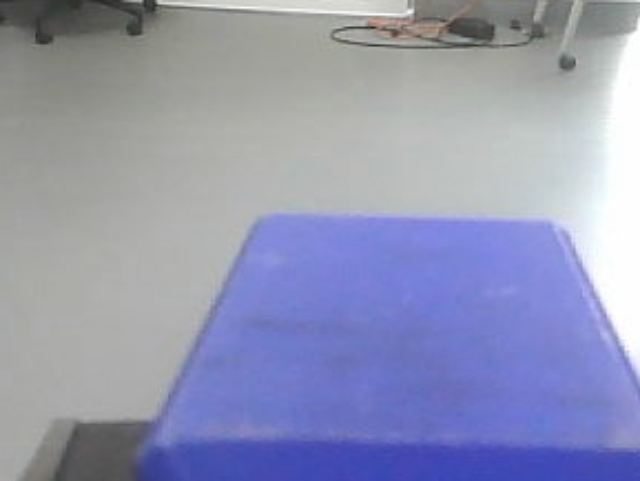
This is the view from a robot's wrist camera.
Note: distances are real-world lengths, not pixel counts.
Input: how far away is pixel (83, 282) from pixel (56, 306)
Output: 0.11 metres.
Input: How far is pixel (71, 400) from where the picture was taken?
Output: 1.96 metres.
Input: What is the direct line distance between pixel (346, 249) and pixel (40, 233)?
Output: 2.55 metres.
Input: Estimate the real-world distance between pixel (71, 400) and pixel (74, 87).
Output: 1.83 metres.
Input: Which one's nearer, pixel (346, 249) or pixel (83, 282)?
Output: Pixel (346, 249).
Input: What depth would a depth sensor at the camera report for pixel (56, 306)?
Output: 2.27 metres.
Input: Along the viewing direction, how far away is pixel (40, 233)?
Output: 2.58 metres.
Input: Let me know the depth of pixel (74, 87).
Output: 3.58 metres.
